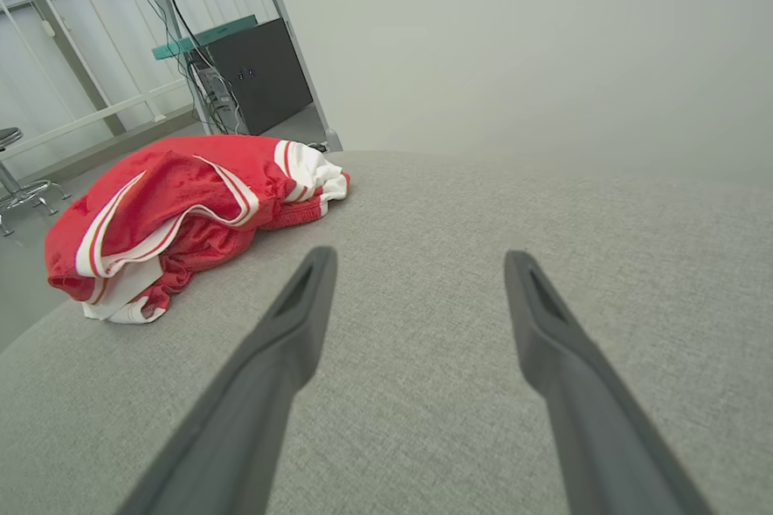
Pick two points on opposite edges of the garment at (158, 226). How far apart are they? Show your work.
True size ≈ 24.6 cm
Opposite edges: (59, 289), (296, 141)
Size in pixels = sqrt((296 - 59)^2 + (289 - 141)^2) = 279 px
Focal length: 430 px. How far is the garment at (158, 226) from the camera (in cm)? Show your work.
Depth = focal length * true size / size in pixels = 430 * 24.6 / 279 = 37.9 cm
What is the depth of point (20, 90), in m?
2.018
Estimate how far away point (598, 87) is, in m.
0.626
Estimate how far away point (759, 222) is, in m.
0.283
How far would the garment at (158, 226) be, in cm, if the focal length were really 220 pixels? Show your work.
Depth = focal length * true size / size in pixels = 220 * 24.6 / 279 = 19.4 cm
